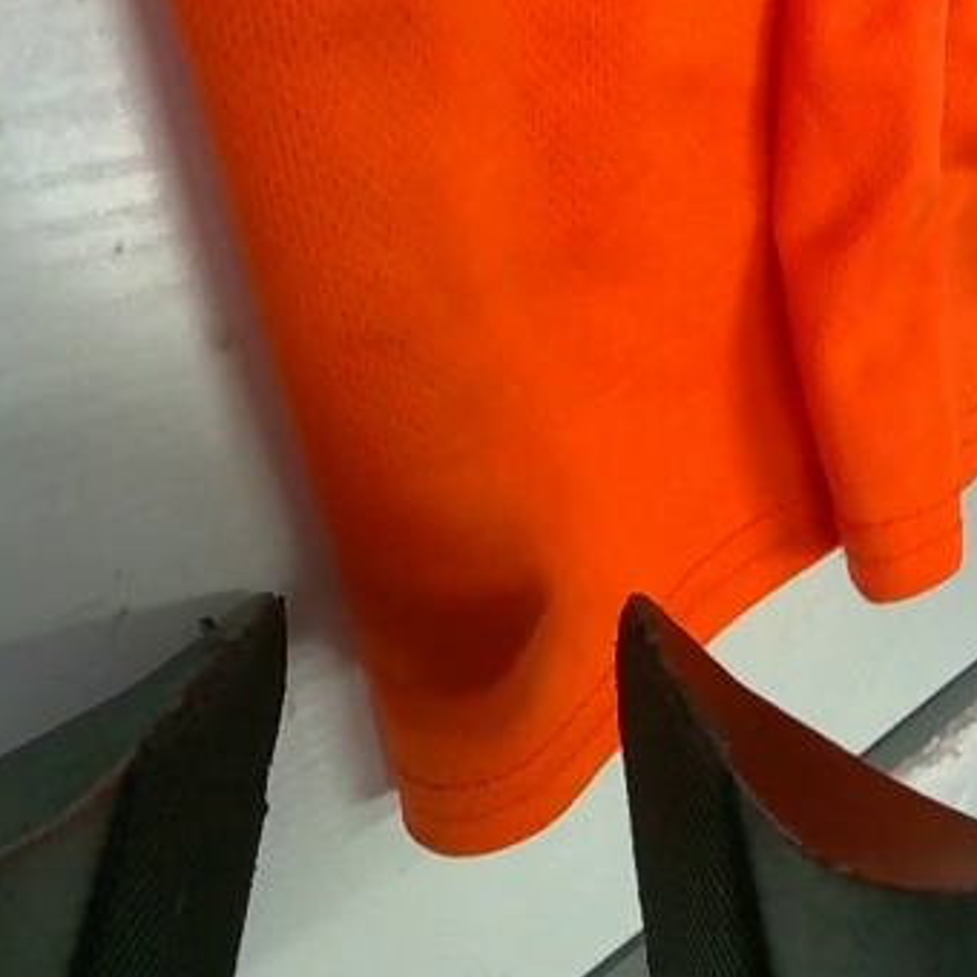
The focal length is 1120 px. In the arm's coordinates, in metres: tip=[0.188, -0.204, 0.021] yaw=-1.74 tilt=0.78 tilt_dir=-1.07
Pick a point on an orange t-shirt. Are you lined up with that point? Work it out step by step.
Orange t-shirt: pixel (711, 133)
Spot straight below the gripper: (407, 649)
Offset right in the image ≈ 0.058 m
Offset up in the image ≈ 0.065 m
Image right, in the arm's axes = (cos(yaw), sin(yaw)) = (cos(-1.74), sin(-1.74)) = (-0.168, -0.986)
Image up, in the arm's axes = (-sin(yaw), cos(yaw)) = (0.986, -0.168)
Move = offset right × image right + offset up × image up = 0.058 × (-0.168, -0.986) + 0.065 × (0.986, -0.168) = (0.054, -0.068) m
New position = tip + move = (0.188, -0.204) + (0.054, -0.068) = (0.242, -0.272) m
Length of the move = √(0.054² + (-0.068)²) = 0.087 m
Lined up (within 0.02 m)? 0.087 ≥ 0.02, so no
